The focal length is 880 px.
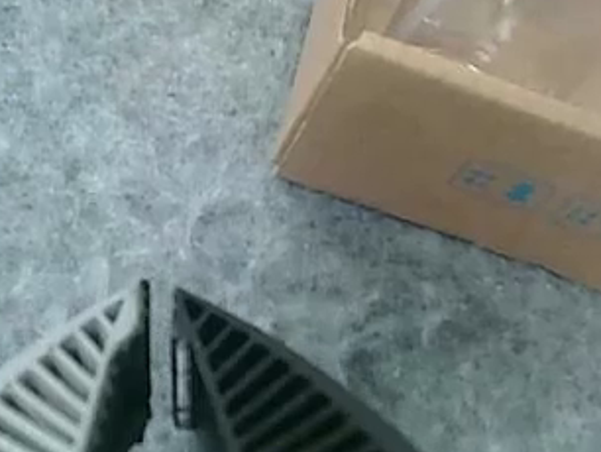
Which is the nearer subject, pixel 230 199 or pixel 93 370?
pixel 93 370

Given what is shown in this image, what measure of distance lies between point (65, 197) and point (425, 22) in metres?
0.090

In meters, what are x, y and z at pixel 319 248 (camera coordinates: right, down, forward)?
(0.004, 0.005, 0.183)

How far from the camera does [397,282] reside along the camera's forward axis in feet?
0.605

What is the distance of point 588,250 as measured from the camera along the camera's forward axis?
18.1 centimetres

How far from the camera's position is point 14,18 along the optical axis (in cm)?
18.8

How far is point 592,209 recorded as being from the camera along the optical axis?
166 mm

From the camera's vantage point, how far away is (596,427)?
0.600ft

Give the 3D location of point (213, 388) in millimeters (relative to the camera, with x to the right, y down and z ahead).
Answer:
(-11, 20, 110)

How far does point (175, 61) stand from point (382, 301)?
6.9 centimetres

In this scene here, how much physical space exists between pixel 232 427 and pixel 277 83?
0.110m

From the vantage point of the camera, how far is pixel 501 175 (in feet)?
0.536

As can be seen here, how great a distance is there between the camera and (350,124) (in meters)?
0.160

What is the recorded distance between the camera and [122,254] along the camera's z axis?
17.3cm

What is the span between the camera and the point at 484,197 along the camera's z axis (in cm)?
17.2

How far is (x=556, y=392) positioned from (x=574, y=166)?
0.171 ft

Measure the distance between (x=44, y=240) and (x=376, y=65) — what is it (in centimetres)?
7.3

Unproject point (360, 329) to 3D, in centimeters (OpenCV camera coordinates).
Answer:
(1.2, 2.1, 17.8)
